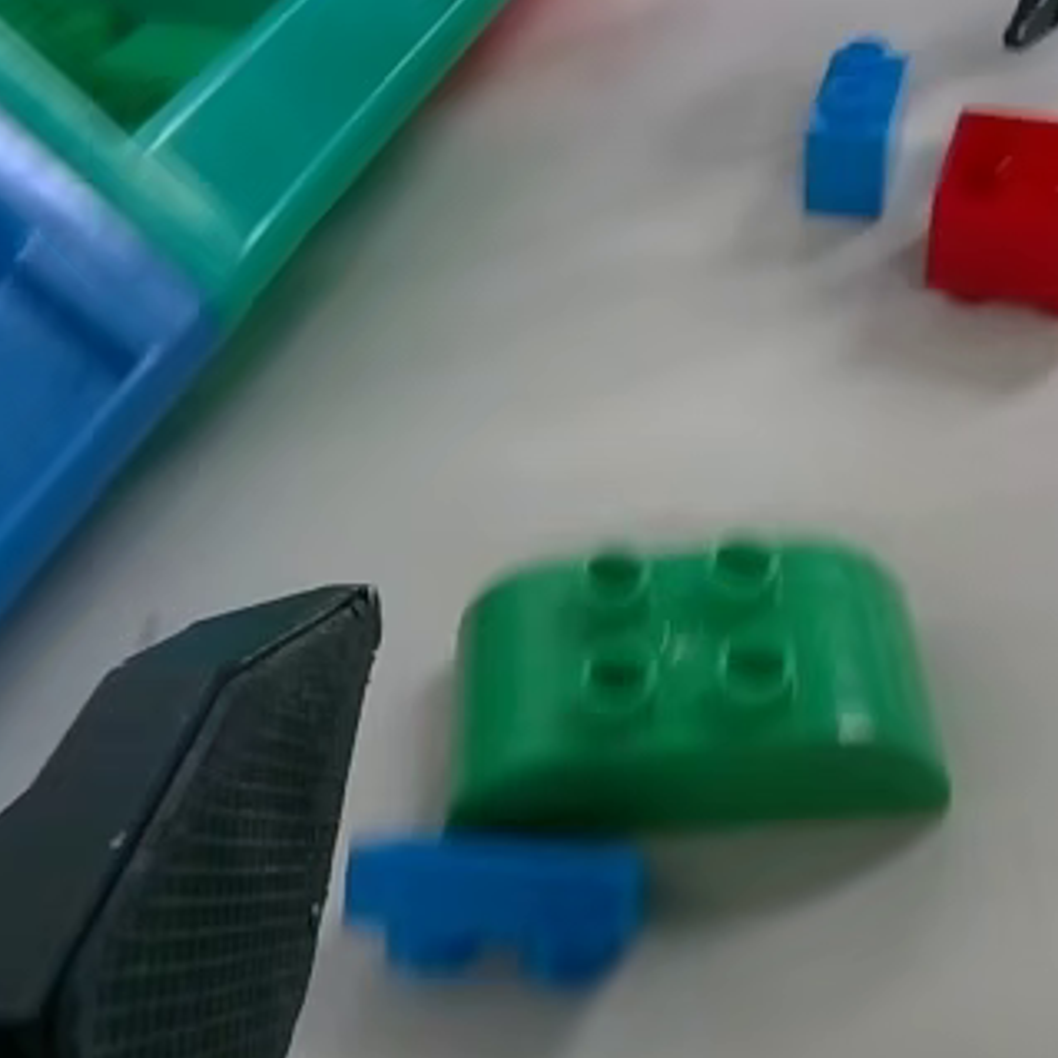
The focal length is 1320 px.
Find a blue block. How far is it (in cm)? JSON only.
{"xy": [850, 137], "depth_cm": 24.0}
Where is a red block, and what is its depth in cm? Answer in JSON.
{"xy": [1029, 213], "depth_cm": 21.7}
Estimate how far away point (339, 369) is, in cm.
22.5
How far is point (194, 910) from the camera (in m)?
0.068
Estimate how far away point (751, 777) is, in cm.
15.2
